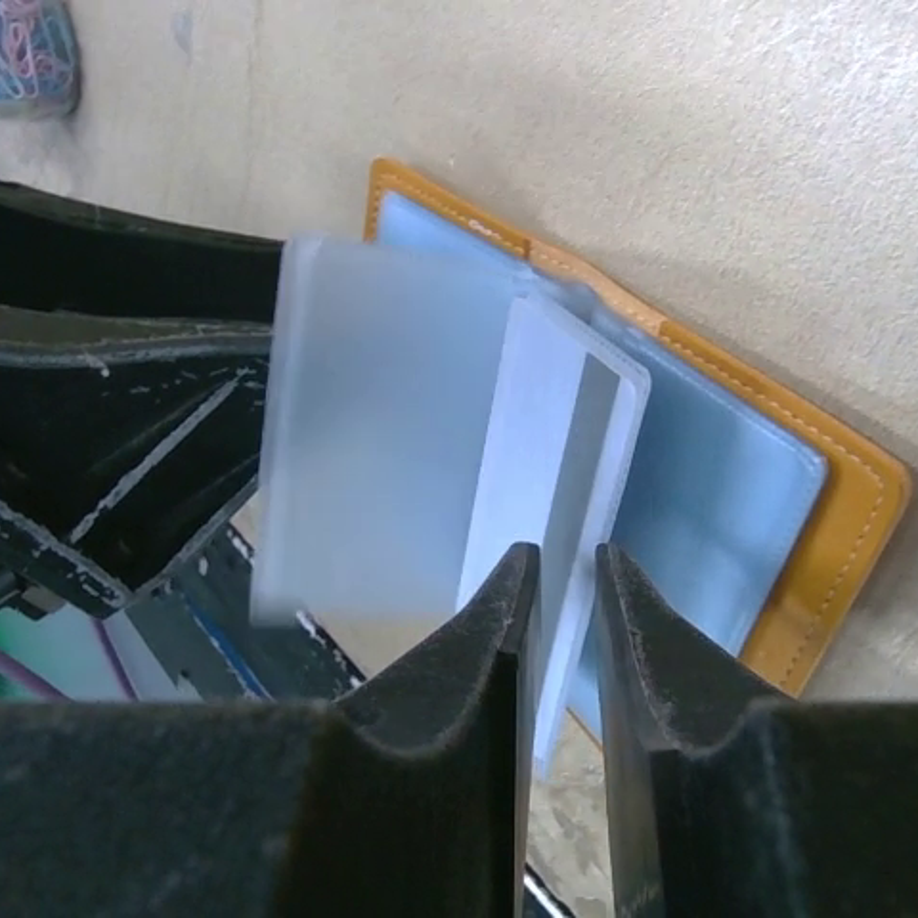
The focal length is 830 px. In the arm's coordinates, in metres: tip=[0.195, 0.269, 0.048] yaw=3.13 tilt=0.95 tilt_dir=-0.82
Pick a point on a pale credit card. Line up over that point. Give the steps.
Pale credit card: pixel (553, 431)
Going straight down, the gripper lands at: (672, 517)
Error right in the picture: about -0.017 m
Error up in the picture: about 0.019 m
Picture right, in the arm's axes = (cos(yaw), sin(yaw)) = (cos(3.13), sin(3.13)) = (-1.000, 0.012)
Picture up, in the arm's axes = (-sin(yaw), cos(yaw)) = (-0.012, -1.000)
Move = error right * picture right + error up * picture up = -0.017 * (-1.000, 0.012) + 0.019 * (-0.012, -1.000) = (0.017, -0.019) m
Goal = tip + move = (0.195, 0.269) + (0.017, -0.019) = (0.212, 0.250) m
Length of the move = sqrt(0.017^2 + (-0.019)^2) = 0.025 m
Already lined up (within 0.02 m)? 0.025 >= 0.02, so no
